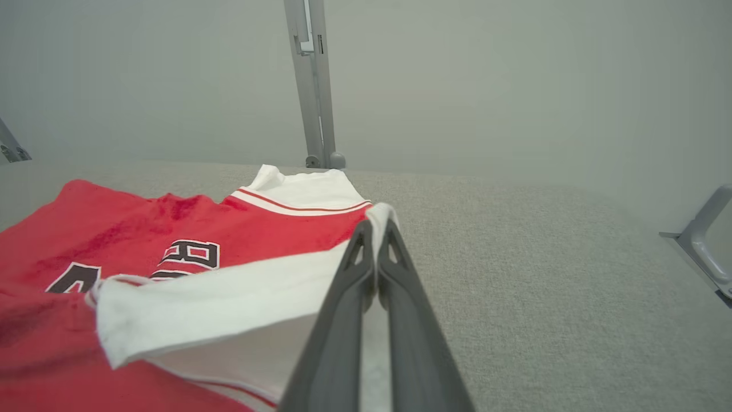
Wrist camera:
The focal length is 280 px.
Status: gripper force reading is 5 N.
i need the depth for point (229, 129)
Answer: Around 0.629 m.
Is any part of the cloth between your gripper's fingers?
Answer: Yes, a white part of the cloth is pinched between my gripper's fingers.
For the grey metal upright post near (311, 86) and point (482, 353), which is farther from the camera?
Answer: The grey metal upright post near (311, 86) is the farther one.
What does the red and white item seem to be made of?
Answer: It seems to be made of soft fabric.
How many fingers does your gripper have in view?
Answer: My gripper has two fingers in view.
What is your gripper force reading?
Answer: My gripper force reading is 5 N.
Which one is deeper in the image, point (245, 157) or the pale grey wall near (514, 86)?
Answer: Point (245, 157) is the more distant one.
